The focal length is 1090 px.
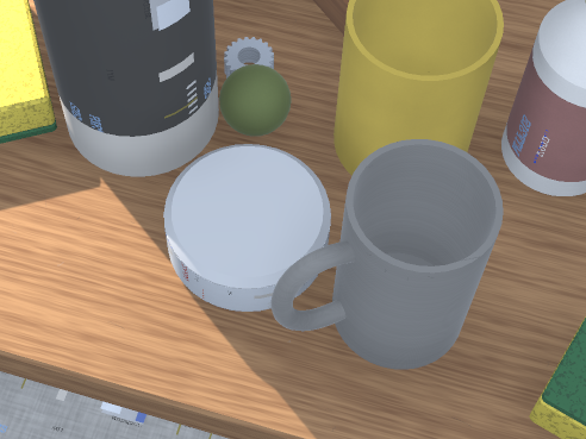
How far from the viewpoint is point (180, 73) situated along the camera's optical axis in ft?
1.754

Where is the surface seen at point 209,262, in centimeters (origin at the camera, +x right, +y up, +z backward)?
(-4.1, -2.1, -53.5)

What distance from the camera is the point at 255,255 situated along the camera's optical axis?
0.537m

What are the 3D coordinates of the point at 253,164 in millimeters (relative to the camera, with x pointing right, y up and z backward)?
(-21, 28, -563)

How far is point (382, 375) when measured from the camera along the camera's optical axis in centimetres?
54.6

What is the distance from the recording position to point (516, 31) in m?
0.656

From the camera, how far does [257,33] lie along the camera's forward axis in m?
0.651

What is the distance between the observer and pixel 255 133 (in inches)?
23.49

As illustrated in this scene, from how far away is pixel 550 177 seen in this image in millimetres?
586

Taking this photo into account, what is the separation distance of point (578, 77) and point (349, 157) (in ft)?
0.427

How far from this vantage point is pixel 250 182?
0.558 metres

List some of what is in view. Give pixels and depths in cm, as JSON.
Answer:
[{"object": "mug", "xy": [411, 225], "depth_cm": 54.9}, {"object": "ball", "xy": [255, 100], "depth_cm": 58.3}]

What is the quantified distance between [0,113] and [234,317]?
17.0 cm

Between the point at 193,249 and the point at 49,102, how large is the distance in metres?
0.128
